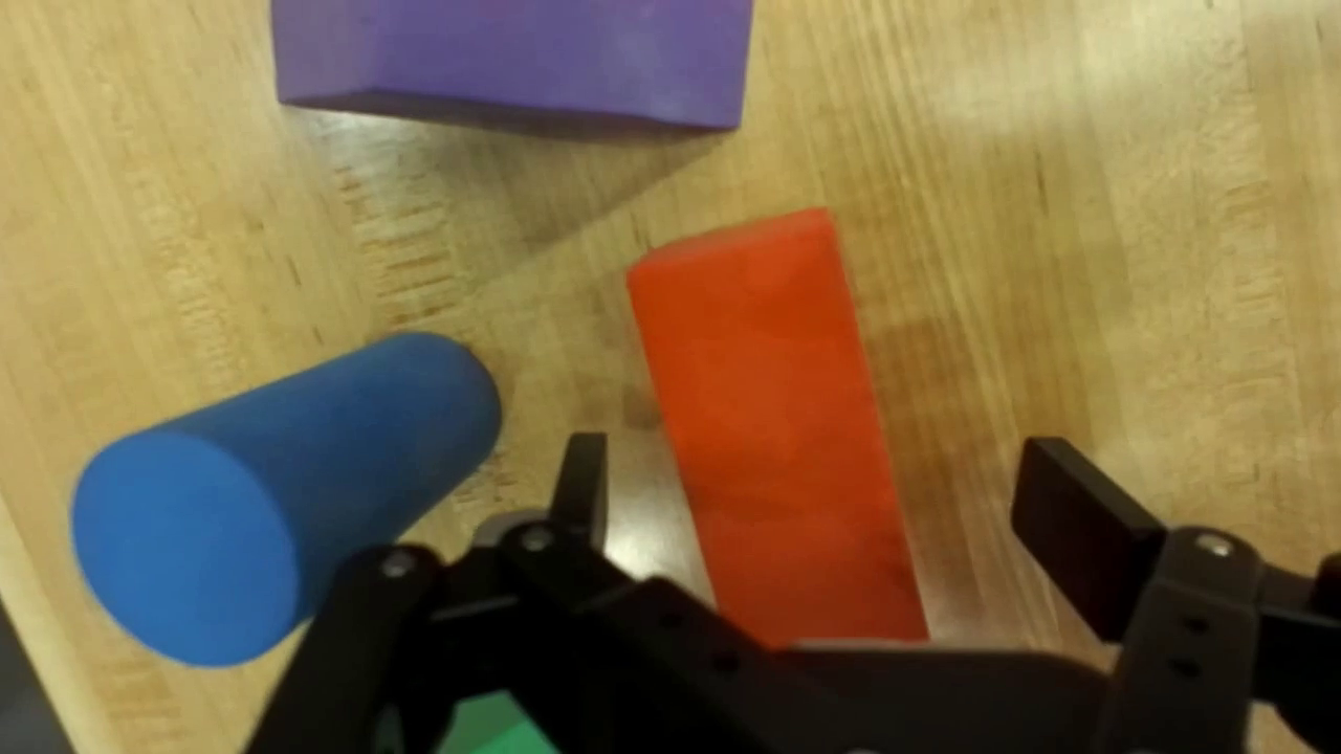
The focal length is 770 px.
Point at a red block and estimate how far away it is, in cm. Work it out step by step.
Location: (775, 418)
Endpoints: (677, 469), (879, 421)
Span in the image = sqrt((879 - 677)^2 + (469 - 421)^2) = 208 px
True span ≈ 3.6 cm
Distance from the camera = focal length * true span / span in the image = 770 * 3.6 / 208 = 13.3 cm
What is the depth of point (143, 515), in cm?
11.1
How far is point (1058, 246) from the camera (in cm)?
15.5
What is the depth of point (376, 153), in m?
0.177
